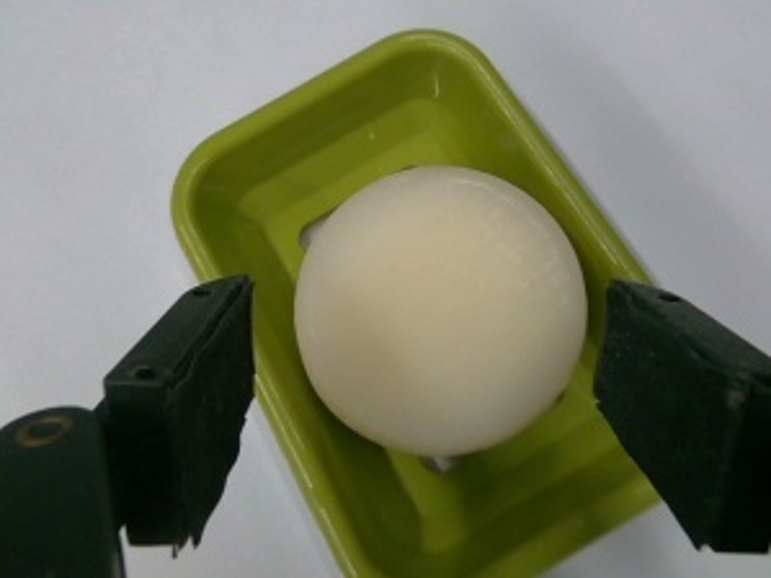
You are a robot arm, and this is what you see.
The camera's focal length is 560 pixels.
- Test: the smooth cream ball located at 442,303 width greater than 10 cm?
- no
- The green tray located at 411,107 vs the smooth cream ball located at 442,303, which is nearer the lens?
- That's the smooth cream ball.
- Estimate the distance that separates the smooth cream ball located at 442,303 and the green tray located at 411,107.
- 70 mm
